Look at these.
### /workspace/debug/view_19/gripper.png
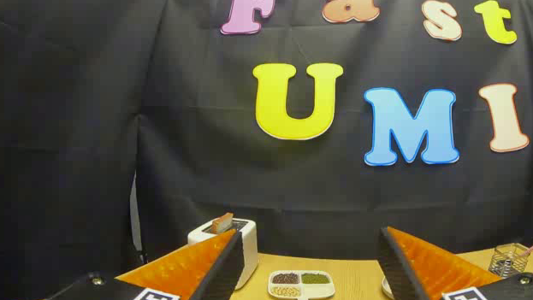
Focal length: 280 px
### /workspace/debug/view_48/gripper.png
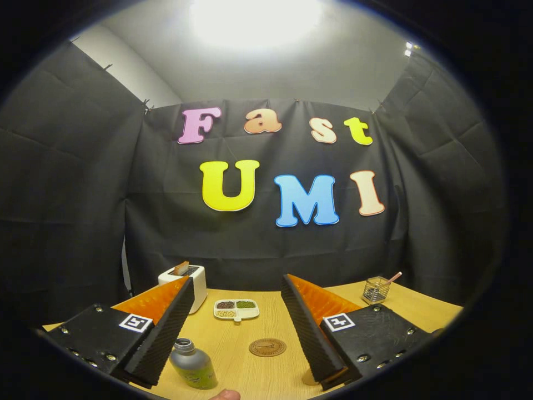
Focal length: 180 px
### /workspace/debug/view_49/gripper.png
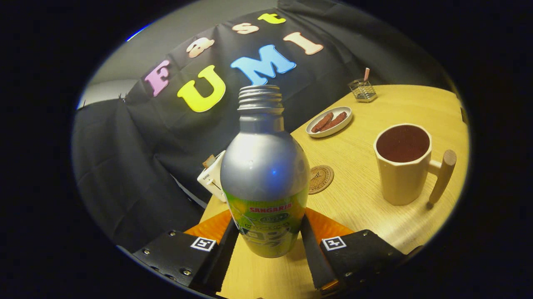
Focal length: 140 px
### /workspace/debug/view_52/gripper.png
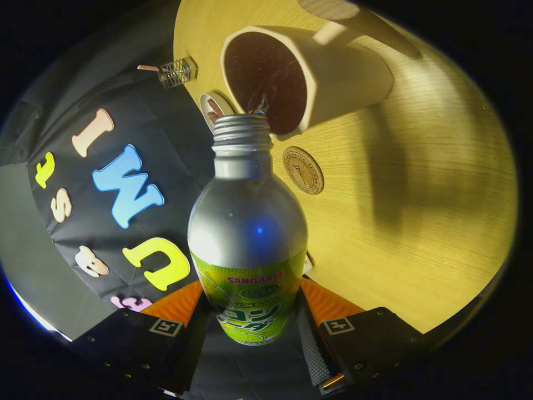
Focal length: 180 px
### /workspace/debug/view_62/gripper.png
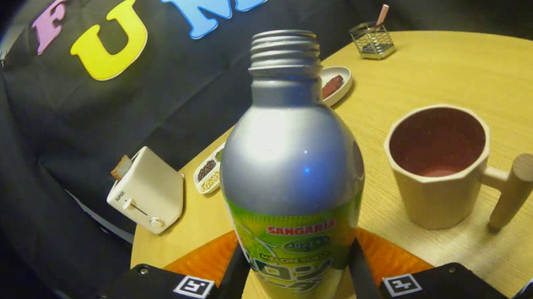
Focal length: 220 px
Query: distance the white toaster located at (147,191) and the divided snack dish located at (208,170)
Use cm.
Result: In the real scene, the white toaster located at (147,191) and the divided snack dish located at (208,170) are separated by 16.7 centimeters, point to point.
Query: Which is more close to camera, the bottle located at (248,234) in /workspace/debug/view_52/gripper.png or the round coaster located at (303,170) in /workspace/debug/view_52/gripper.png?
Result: Of the bottle located at (248,234) in /workspace/debug/view_52/gripper.png and the round coaster located at (303,170) in /workspace/debug/view_52/gripper.png, nearest the camera position is the bottle.
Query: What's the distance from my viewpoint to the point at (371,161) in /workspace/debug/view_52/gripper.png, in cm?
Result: Measured from the camera, the point at (371,161) in /workspace/debug/view_52/gripper.png is 19.4 centimeters away.
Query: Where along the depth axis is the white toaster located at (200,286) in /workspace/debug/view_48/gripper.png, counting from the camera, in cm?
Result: The white toaster located at (200,286) in /workspace/debug/view_48/gripper.png sits 55.2 centimeters from the camera.
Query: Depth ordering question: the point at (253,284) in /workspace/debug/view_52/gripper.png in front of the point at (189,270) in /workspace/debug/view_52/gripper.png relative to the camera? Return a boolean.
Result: true
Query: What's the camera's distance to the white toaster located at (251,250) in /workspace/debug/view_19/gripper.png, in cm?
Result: In camera coordinates, the white toaster located at (251,250) in /workspace/debug/view_19/gripper.png has a depth of 69.2 centimeters.
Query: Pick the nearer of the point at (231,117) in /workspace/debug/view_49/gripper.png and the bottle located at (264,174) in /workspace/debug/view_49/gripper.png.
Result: Of the point at (231,117) in /workspace/debug/view_49/gripper.png and the bottle located at (264,174) in /workspace/debug/view_49/gripper.png, the shallower in depth is the bottle located at (264,174) in /workspace/debug/view_49/gripper.png.
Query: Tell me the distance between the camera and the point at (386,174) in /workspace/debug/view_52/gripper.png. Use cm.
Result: The estimated depth of the point at (386,174) in /workspace/debug/view_52/gripper.png from the camera is 18.4 centimeters.
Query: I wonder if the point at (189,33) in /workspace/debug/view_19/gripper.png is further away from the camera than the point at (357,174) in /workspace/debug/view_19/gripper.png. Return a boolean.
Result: true
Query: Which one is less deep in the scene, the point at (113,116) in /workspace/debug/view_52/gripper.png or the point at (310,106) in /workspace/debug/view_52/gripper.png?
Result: Between the point at (113,116) in /workspace/debug/view_52/gripper.png and the point at (310,106) in /workspace/debug/view_52/gripper.png, the one more in the foreground is the point at (310,106) in /workspace/debug/view_52/gripper.png.
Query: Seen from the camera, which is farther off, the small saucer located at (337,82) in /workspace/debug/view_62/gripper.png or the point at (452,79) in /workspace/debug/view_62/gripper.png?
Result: Between the small saucer located at (337,82) in /workspace/debug/view_62/gripper.png and the point at (452,79) in /workspace/debug/view_62/gripper.png, the more distant from the lens is the small saucer located at (337,82) in /workspace/debug/view_62/gripper.png.
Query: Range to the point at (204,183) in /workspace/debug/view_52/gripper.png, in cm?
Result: The camera sees the point at (204,183) in /workspace/debug/view_52/gripper.png at a depth of 72.5 centimeters.
